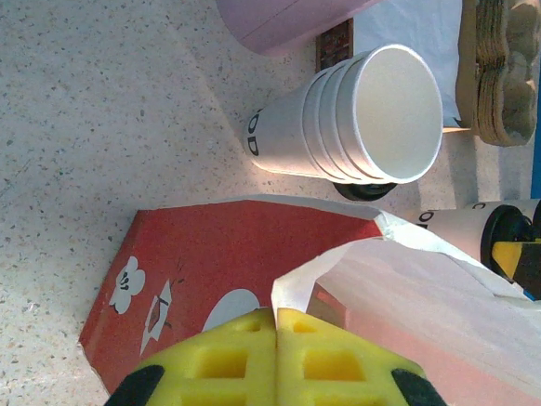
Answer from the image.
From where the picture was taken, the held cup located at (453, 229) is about 40.6 centimeters away.
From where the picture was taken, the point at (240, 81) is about 34.3 centimeters away.
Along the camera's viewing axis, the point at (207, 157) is 32.9 centimeters out.
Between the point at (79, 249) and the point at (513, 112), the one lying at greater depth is the point at (513, 112).
